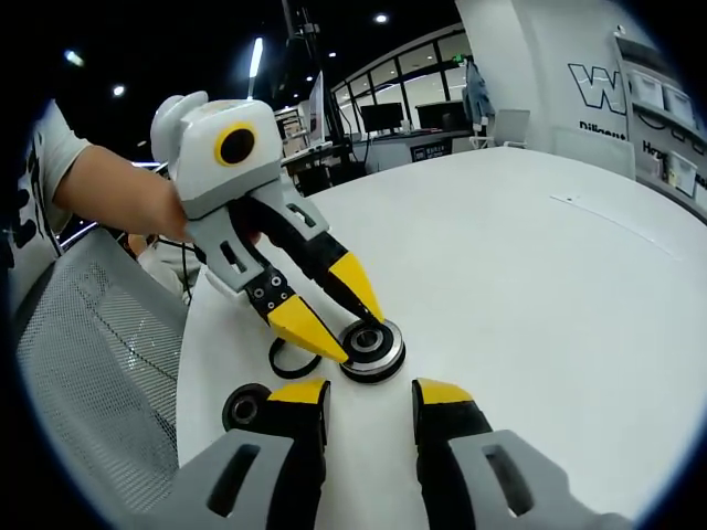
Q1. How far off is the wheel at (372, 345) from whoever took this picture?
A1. approx. 13.4 centimeters

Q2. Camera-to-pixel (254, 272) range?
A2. approx. 12.2 centimeters

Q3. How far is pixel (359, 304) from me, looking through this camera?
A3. approx. 14.0 centimeters

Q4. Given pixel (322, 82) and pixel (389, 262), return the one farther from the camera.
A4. pixel (322, 82)

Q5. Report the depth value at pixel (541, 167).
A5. approx. 46.5 centimeters

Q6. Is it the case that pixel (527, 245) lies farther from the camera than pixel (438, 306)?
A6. yes

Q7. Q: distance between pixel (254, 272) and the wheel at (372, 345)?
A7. approx. 8.1 centimeters

